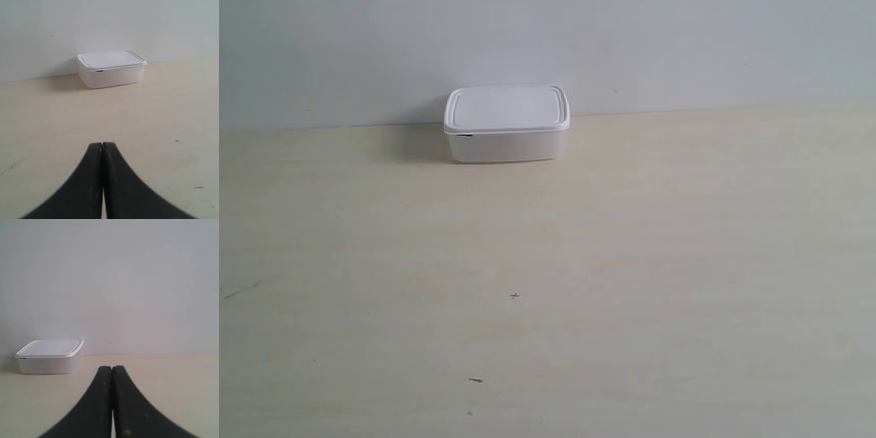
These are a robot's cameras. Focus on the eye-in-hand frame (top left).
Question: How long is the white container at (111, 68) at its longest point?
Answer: around 18.7 cm

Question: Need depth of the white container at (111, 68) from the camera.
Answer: Approximately 59.6 cm.

